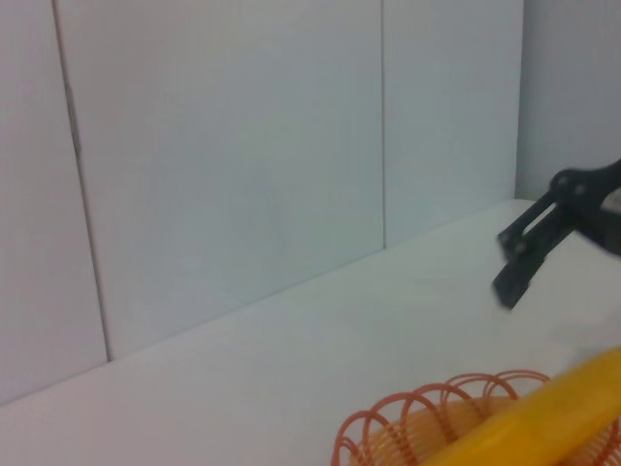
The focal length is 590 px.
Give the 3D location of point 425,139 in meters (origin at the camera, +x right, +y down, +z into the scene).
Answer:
(0.166, -0.132, 0.808)

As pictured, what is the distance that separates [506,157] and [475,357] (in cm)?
58.1

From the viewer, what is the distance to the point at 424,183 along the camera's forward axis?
82.4 cm

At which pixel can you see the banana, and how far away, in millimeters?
[553, 409], 311 millimeters

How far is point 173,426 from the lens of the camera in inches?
16.64

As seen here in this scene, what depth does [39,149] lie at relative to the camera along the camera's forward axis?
44.5 centimetres

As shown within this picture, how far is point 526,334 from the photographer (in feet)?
1.74

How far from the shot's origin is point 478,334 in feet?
1.75

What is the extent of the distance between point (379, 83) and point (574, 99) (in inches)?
15.99

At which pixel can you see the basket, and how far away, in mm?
(417,418), 348 mm

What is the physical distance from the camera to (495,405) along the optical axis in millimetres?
360

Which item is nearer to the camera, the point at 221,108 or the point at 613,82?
the point at 221,108

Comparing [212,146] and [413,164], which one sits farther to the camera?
[413,164]

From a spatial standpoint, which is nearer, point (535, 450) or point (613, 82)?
point (535, 450)

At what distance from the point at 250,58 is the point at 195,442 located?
35.4 cm

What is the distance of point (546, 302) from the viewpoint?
1.947ft

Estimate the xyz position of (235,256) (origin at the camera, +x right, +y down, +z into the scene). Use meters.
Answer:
(-0.069, 0.021, 0.598)

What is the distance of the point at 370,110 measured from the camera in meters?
0.71

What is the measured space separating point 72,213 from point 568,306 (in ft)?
1.52
